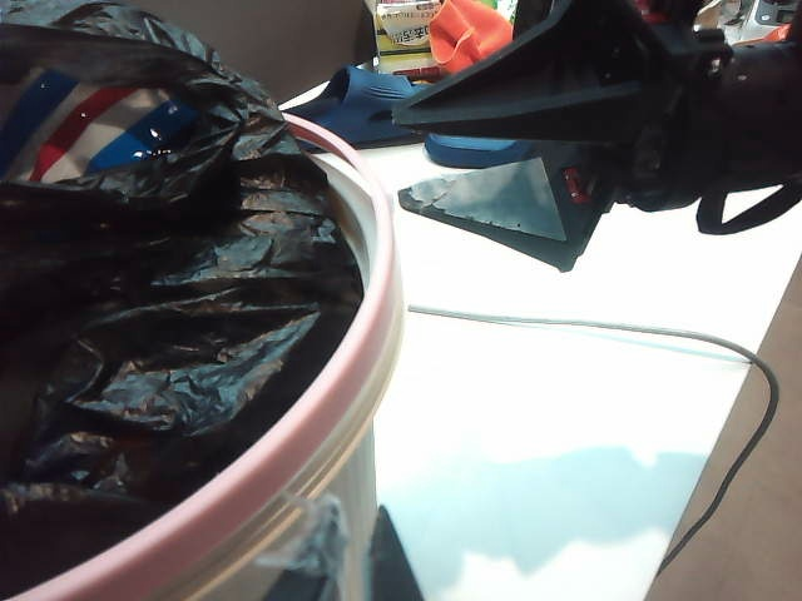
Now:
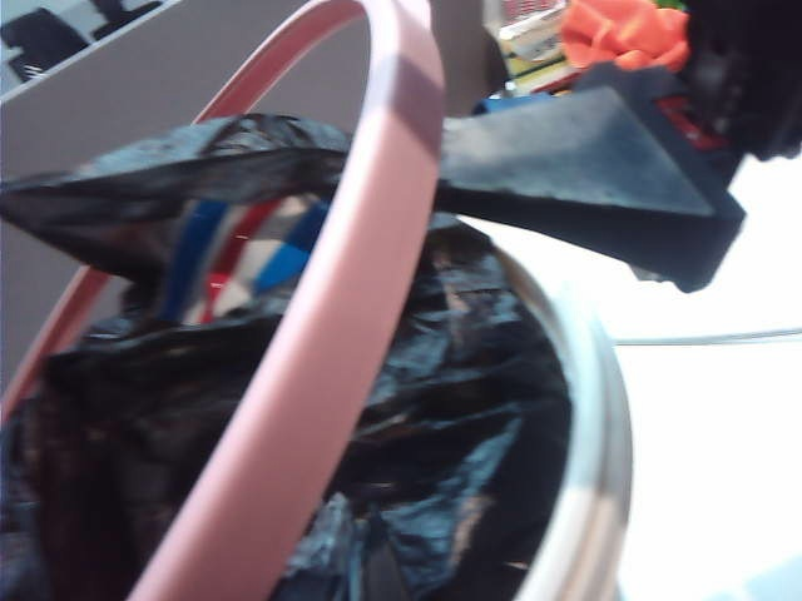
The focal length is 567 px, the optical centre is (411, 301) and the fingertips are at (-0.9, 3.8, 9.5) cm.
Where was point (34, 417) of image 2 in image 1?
out of view
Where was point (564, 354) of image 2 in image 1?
[366, 280]
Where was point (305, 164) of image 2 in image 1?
[162, 62]
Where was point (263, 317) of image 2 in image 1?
[102, 191]
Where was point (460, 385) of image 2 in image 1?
[273, 280]
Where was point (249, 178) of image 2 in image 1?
[103, 61]
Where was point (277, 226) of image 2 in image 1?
[122, 114]
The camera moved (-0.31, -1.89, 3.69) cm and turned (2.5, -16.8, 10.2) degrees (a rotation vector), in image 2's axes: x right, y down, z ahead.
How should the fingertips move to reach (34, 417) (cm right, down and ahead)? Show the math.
Match in image 1: out of view, so can't triangulate
Estimated depth ≈ 23.9 cm
Right of the camera = (x - centre x) · depth / focal length = (34 - 411) · 23.9 / 567 = -15.9 cm
Down from the camera = (y - centre y) · depth / focal length = (417 - 301) · 23.9 / 567 = 4.9 cm
From the fingertips = (right, down, depth) - fingertips = (-15.9, 4.9, 23.9) - (-0.9, 3.8, 9.5) = (-15.0, 1.1, 14.4) cm
Between the fingers? no
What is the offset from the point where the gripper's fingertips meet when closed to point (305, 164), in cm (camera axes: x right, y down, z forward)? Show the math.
Match in image 1: (162, 62)
Lens distortion: small
Corrected for the turn = (162, 62) rotated by (-2.5, 16.8, -10.2) degrees = (312, 138)
Parallax in y = 138 - 164 = -26 px
Pixels from centre = 138 - 301 = -163 px
Depth = (focal length · move down - pixels from centre · move ahead) / parallax = (567 · (-1.89) - (-163) · 3.69) / (-26) = (-1071.63 - (-601.47)) / (-26) = -470.16 / (-26) = 18.1 cm
Right of the camera = (x - centre x) · depth / focal length = (305 - 411) · 18.1 / 567 = -3.4 cm
Down from the camera = (y - centre y) · depth / focal length = (164 - 301) · 18.1 / 567 = -4.4 cm
From the fingertips = (right, down, depth) - fingertips = (-3.4, -4.4, 18.1) - (-0.9, 3.8, 9.5) = (-2.5, -8.2, 8.6) cm
Between the fingers? no
